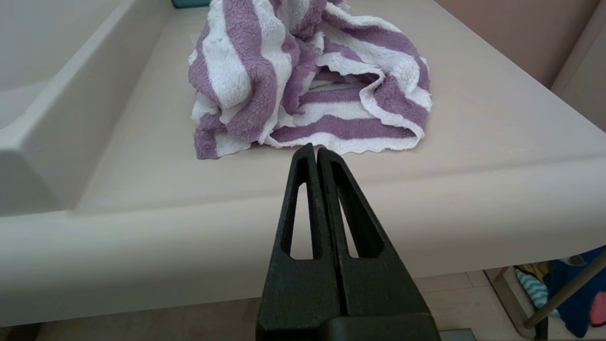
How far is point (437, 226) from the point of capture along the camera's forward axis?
211 mm

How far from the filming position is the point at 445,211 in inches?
8.29

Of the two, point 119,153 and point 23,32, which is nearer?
point 119,153

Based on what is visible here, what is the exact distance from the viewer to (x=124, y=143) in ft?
0.87

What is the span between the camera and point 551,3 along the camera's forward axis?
0.60 meters

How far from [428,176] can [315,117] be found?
3.84 inches

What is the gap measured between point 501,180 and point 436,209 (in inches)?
1.99

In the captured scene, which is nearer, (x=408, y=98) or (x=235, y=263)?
(x=235, y=263)

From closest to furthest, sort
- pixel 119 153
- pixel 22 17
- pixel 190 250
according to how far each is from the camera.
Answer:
pixel 190 250
pixel 119 153
pixel 22 17

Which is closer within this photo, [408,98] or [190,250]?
[190,250]

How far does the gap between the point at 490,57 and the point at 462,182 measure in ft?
0.64

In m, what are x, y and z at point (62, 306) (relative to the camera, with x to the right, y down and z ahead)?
(-0.167, 0.094, 0.223)

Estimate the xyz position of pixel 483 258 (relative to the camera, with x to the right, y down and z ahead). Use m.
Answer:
(0.126, 0.061, 0.232)

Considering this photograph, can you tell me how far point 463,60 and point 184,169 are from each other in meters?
0.29

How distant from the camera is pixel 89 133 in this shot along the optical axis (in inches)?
9.60

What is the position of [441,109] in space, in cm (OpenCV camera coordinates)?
(11.6, -5.1, 27.9)

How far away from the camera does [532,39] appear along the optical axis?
2.107 ft

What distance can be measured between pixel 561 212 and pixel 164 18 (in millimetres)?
485

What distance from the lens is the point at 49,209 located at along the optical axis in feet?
0.70

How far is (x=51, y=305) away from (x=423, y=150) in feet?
0.93

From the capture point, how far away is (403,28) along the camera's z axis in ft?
1.29

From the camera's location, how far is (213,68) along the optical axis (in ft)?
0.71

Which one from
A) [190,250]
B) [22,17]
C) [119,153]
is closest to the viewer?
[190,250]
